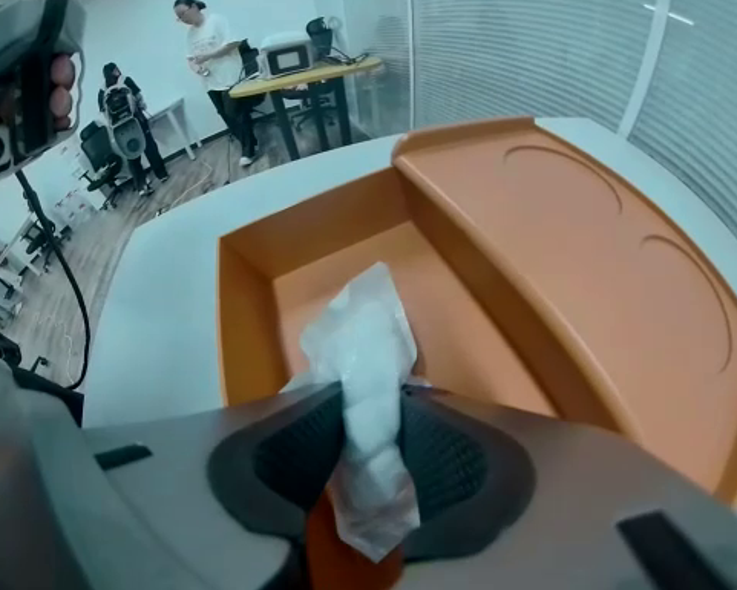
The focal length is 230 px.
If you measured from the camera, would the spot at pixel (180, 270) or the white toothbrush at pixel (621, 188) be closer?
can't see any white toothbrush
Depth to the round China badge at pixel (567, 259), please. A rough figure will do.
not in view
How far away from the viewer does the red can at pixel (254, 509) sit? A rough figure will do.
not visible
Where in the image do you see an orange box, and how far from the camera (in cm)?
(569, 267), 8 centimetres
